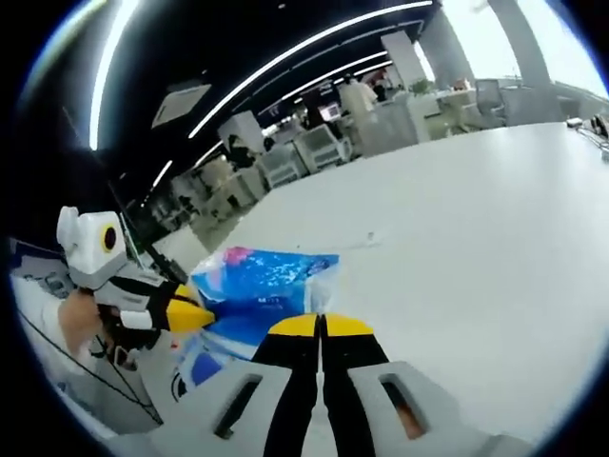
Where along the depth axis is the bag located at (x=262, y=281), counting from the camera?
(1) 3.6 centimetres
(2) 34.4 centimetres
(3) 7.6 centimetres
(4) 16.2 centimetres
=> 4
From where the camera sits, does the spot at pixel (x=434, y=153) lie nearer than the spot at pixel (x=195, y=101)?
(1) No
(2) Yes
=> 2
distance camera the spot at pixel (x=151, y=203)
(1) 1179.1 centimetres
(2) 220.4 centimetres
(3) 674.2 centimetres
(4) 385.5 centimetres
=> 4
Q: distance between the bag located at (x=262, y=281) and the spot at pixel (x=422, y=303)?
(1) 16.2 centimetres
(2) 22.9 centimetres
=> 2
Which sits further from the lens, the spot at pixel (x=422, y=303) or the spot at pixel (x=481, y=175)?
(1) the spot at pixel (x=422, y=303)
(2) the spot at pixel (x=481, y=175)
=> 2
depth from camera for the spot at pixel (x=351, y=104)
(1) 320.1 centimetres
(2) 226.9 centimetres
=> 2
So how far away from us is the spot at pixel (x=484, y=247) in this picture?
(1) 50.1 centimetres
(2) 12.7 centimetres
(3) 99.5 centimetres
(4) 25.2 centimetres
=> 4
